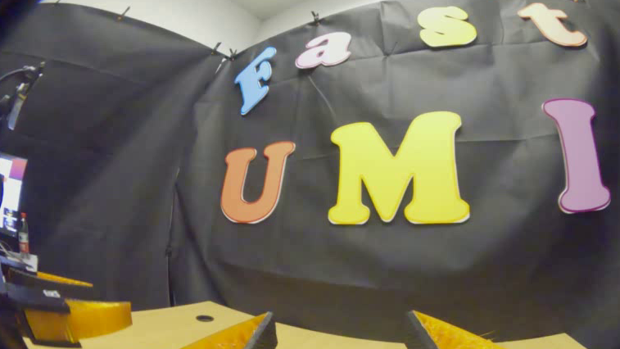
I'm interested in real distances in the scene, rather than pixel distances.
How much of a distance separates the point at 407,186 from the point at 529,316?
1.660ft

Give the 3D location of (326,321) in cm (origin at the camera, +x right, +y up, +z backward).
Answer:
(3.3, -46.3, -62.5)

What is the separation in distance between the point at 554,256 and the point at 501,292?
161 millimetres

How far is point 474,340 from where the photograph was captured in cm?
8.1

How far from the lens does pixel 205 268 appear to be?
0.938m

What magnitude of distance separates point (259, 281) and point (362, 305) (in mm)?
352

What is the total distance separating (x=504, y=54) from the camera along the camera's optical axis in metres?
0.577

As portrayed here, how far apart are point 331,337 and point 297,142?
72.0 centimetres

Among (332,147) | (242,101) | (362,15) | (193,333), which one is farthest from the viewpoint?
(242,101)

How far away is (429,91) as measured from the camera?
2.281ft

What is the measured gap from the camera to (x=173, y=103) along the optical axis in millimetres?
1258

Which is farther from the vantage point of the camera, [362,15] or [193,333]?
[362,15]

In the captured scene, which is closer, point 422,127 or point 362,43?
point 422,127

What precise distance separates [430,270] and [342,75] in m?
0.791

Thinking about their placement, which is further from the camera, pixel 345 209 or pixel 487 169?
pixel 345 209

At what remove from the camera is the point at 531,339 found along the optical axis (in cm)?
34.6

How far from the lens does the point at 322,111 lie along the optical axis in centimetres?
89.8

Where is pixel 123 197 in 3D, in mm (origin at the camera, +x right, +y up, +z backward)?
(-861, -89, -967)

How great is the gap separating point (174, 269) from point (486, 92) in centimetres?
146.4

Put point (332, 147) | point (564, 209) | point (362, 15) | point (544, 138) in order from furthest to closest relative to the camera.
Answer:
1. point (362, 15)
2. point (332, 147)
3. point (544, 138)
4. point (564, 209)

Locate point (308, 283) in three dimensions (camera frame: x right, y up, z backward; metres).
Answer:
(-0.012, -0.342, -0.675)

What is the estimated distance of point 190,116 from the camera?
1335 millimetres

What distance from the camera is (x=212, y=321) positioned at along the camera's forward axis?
66.5 centimetres
